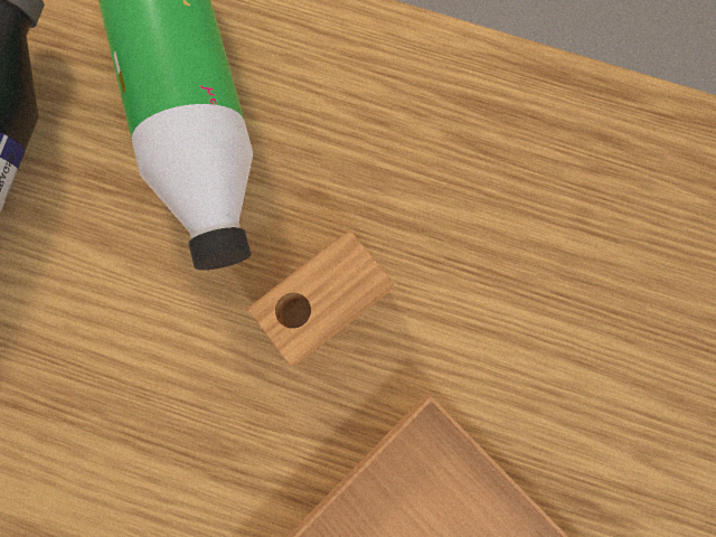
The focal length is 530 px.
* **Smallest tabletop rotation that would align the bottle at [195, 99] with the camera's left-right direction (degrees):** 73
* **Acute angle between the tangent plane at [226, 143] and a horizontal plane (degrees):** 50
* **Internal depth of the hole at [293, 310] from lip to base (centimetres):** 2.6
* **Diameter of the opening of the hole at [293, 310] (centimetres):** 1.9
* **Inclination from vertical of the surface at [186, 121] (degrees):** 80
